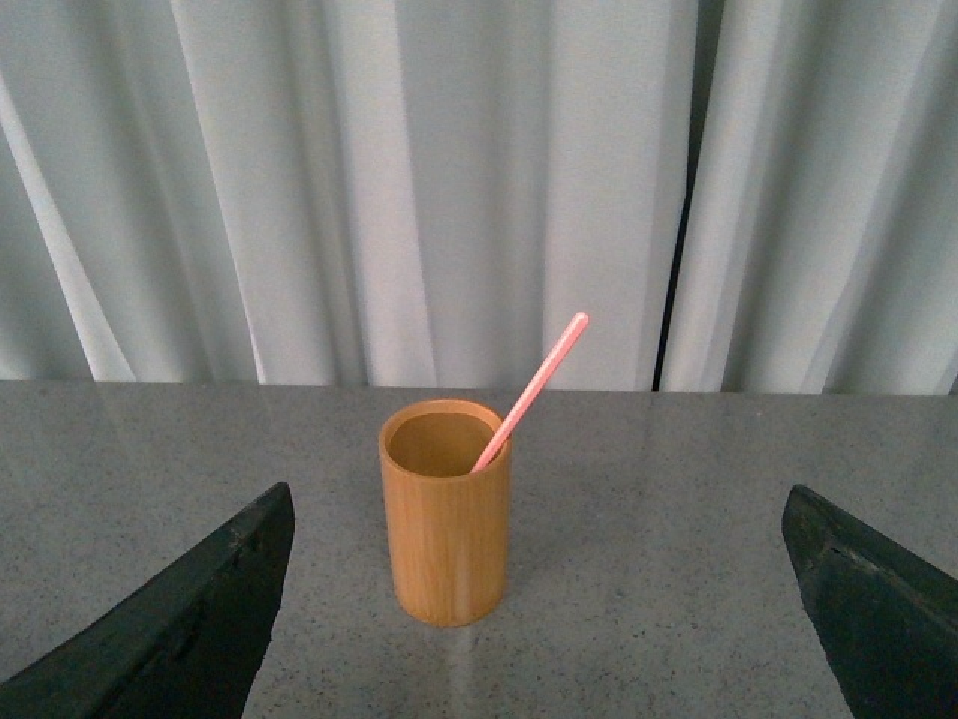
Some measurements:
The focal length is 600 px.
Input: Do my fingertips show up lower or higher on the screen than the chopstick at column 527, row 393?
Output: The fingertips are lower in the photo.
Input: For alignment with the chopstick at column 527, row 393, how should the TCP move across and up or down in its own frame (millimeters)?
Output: Move the gripper 18 mm to the right and 112 mm down.
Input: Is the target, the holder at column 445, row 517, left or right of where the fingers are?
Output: I'd say left.
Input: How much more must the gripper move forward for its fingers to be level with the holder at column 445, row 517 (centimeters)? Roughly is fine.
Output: 17 cm more.
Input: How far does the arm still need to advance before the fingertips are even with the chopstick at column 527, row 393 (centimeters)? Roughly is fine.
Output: That'd be 21 cm.
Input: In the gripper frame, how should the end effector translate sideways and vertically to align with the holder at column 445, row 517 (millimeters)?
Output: The in-plane displacement from the gripper axis to the holder at column 445, row 517 amounts to 28 mm to the left and 173 mm down.
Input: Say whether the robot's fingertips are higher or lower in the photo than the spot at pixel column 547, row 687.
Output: In the photo, the robot's fingertips appear higher than the spot at pixel column 547, row 687.
